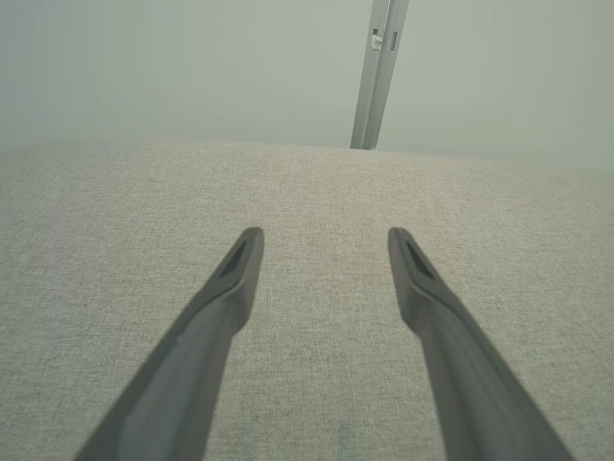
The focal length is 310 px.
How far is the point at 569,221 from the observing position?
32.0 centimetres

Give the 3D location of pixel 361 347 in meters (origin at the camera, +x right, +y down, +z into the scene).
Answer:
(0.033, 0.071, 0.191)

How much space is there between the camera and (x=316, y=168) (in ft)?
1.176

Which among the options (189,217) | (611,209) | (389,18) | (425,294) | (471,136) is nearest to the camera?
(425,294)

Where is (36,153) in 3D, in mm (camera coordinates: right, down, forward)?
(-301, -85, 340)

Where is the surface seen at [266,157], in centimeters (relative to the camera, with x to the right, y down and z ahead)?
(-4.9, -8.8, 37.4)

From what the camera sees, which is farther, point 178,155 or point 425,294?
point 178,155

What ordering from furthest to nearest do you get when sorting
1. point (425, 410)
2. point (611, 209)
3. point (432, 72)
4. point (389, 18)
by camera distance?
point (432, 72), point (389, 18), point (611, 209), point (425, 410)

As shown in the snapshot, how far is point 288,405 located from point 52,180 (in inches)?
12.04

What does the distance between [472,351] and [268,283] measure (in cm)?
16.6

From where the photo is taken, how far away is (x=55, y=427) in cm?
14.7

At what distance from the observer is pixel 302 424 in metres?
0.158

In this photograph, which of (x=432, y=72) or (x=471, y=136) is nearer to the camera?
(x=432, y=72)

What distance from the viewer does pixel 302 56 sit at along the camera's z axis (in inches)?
22.84

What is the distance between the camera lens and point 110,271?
21.8cm

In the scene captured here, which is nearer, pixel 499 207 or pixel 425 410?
pixel 425 410

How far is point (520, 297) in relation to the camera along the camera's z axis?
9.05 inches

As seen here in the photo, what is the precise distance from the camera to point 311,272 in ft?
0.759

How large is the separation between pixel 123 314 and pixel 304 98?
556 mm

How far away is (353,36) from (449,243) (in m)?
0.477

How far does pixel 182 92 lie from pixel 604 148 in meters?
1.030

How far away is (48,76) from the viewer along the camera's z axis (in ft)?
1.865

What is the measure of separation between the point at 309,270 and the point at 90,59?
0.616m
